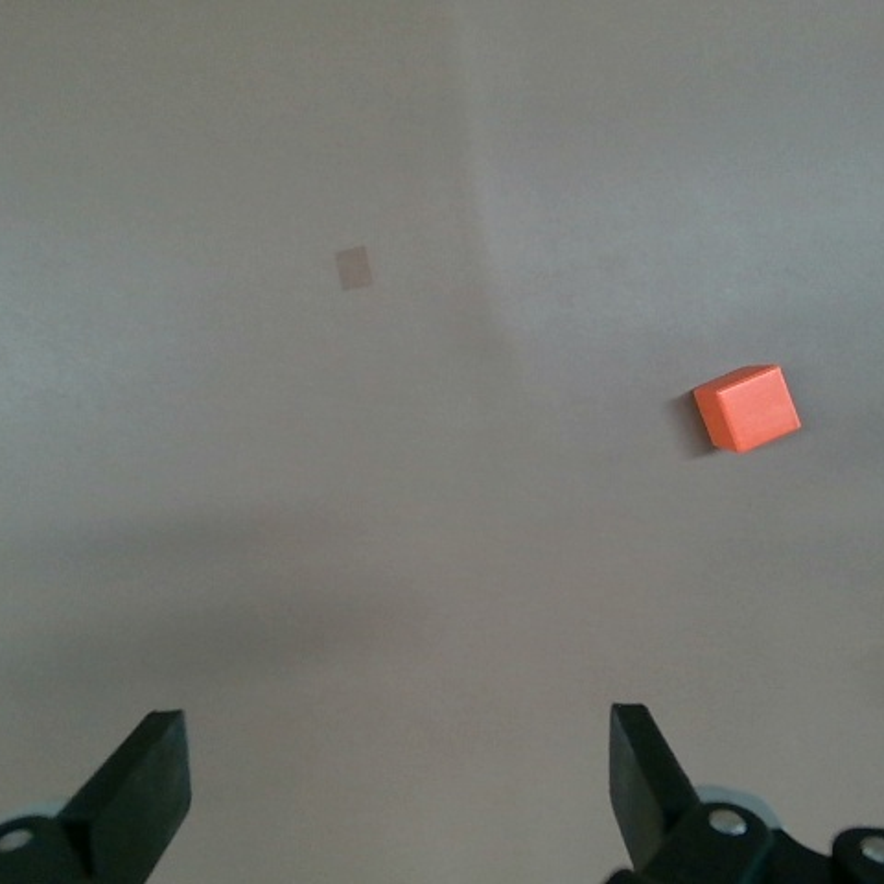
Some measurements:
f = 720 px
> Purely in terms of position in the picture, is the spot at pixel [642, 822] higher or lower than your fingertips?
Lower.
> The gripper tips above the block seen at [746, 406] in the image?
No.
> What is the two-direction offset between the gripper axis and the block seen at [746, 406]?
Right: 22.2 cm, up: 6.3 cm.
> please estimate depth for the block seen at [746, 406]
~50.4 cm.
